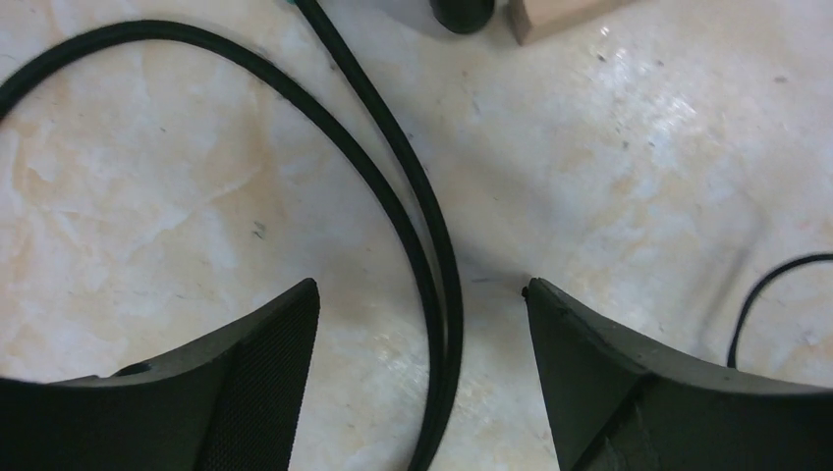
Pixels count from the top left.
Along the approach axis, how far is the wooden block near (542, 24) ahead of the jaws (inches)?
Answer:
1.3
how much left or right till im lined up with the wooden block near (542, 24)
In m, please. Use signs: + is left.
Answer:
-0.032
